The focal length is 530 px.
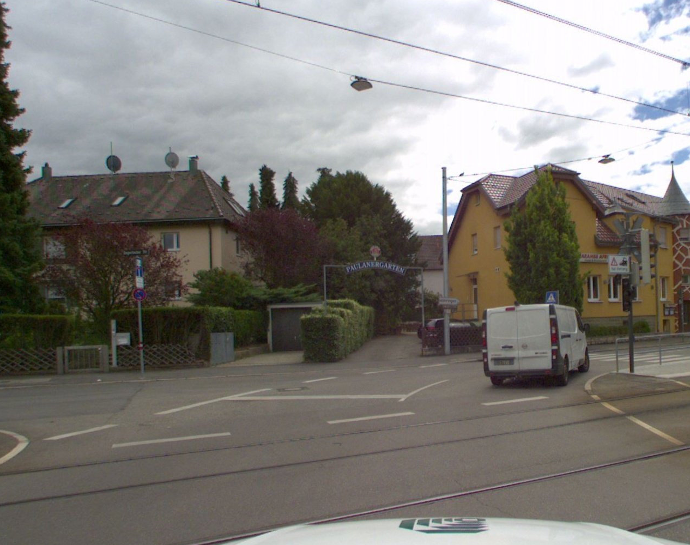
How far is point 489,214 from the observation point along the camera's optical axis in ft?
105

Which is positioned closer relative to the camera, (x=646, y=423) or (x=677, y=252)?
(x=646, y=423)

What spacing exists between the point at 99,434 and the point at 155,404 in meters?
3.63

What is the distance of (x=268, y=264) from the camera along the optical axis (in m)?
32.3

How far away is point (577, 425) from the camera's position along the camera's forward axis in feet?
22.5

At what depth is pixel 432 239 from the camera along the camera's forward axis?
218 ft

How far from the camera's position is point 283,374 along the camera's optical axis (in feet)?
61.1

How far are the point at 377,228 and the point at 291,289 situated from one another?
40.6ft

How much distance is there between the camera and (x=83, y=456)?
277 inches

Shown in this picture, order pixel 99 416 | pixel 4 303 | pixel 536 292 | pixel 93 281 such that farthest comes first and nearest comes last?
pixel 536 292
pixel 93 281
pixel 4 303
pixel 99 416

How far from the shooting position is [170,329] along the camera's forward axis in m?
21.5

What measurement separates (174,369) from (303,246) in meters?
12.9

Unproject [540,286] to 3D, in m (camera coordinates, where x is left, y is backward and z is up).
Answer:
(-10.37, -26.63, -0.71)

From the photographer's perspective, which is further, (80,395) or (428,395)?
(80,395)

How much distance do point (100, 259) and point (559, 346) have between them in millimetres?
20889

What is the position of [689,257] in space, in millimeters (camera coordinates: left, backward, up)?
(-22806, -31839, 1122)

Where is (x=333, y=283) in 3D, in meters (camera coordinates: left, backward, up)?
(0.51, -33.98, -0.71)

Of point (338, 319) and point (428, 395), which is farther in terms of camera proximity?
point (338, 319)

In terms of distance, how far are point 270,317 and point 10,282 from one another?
10410mm

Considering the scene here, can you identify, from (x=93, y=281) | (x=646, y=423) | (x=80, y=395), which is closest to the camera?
(x=646, y=423)

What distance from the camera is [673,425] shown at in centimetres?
647

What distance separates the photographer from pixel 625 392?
9849 millimetres

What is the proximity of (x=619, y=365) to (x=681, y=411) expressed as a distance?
8.87 metres
